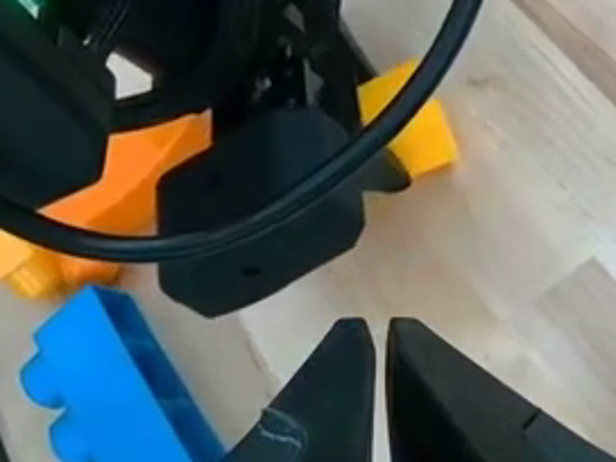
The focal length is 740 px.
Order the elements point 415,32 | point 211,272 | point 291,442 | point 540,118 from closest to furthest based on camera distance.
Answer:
point 291,442 < point 211,272 < point 540,118 < point 415,32

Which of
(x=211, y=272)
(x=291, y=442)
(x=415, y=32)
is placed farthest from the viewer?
(x=415, y=32)

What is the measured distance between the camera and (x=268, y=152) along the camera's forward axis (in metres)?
0.208

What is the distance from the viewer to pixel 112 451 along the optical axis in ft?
1.013

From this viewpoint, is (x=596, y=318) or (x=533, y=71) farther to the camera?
(x=533, y=71)

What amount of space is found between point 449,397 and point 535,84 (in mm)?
249

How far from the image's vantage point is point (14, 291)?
359 mm

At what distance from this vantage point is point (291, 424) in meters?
0.072

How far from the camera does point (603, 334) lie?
0.271 meters

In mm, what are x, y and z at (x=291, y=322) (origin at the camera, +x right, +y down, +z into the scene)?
(-7, 40, 321)

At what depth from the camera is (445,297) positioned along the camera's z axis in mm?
297

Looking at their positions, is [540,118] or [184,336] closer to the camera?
[540,118]

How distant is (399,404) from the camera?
0.091 metres

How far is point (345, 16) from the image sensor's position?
0.343 meters

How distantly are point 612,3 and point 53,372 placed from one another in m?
0.285

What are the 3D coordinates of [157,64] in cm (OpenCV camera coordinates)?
(-4.5, -5.0, 22.1)

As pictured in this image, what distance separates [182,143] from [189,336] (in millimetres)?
87

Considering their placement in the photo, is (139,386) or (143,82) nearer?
(139,386)

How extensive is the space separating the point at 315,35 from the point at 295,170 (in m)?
0.053

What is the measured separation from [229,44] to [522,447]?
170 mm

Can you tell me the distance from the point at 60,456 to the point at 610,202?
0.251 metres

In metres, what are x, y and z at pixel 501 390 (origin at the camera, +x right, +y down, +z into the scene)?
(0.021, 0.017, 0.081)

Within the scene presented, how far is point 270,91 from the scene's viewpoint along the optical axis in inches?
8.85
